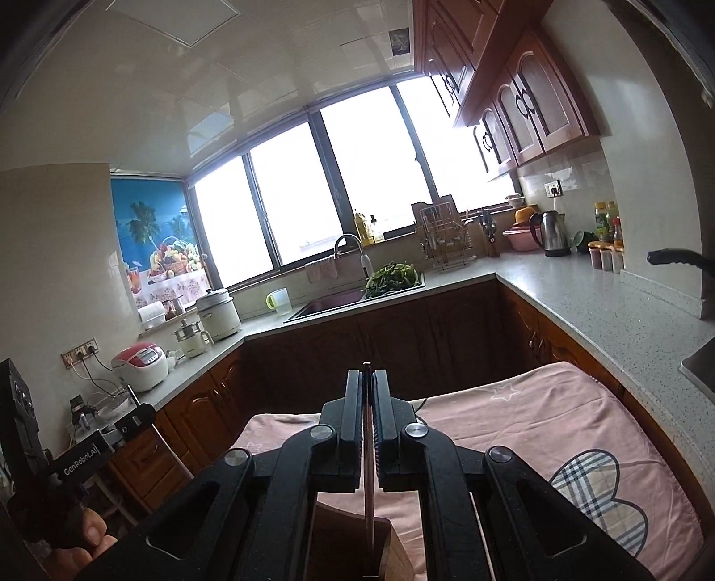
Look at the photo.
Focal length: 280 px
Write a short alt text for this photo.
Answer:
A black gripper in front of a pink-covered surface in a kitchen with wooden cabinets and bright windows.
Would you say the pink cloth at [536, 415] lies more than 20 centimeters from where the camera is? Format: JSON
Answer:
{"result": true}
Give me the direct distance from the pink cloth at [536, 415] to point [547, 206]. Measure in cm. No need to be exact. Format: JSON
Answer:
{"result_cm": 150}
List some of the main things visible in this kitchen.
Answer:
Windows, cabinets, sink, faucet, leafy greens, kettle, rice cooker, cloth
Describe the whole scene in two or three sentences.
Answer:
A wide-angle view shows a kitchen with wooden cabinets, a speckled pale countertop and a row of bright windows above the sink. Leafy greens sit by the sink, and appliances and bottles stand along the counters. In the foreground, a black gripper is held over a surface covered with a pink patterned cloth.
